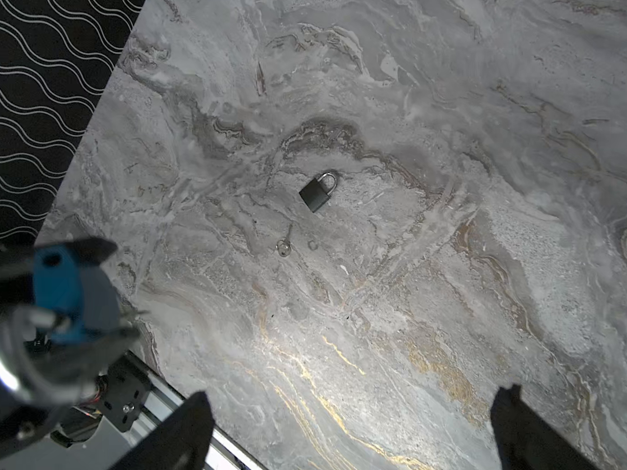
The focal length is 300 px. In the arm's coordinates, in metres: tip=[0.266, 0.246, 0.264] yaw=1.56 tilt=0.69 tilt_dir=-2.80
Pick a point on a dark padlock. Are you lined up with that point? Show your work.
Dark padlock: at (314, 193)
Going straight down, the gripper lands at: (410, 326)
Error right in the picture ≈ -0.112 m
Error up in the picture ≈ 0.149 m
Picture right, in the arm's axes = (cos(yaw), sin(yaw)) = (cos(1.56), sin(1.56)) = (0.011, 1.000)
Picture up, in the arm's axes = (-sin(yaw), cos(yaw)) = (-1.000, 0.011)
Move = error right × picture right + error up × picture up = -0.112 × (0.011, 1.000) + 0.149 × (-1.000, 0.011) = (-0.150, -0.110) m
New position = tip + move = (0.266, 0.246) + (-0.150, -0.110) = (0.116, 0.136) m
Distance to move = √((-0.150)² + (-0.110)²) = 0.186 m
Lined up (within 0.02 m)? 0.186 ≥ 0.02, so no
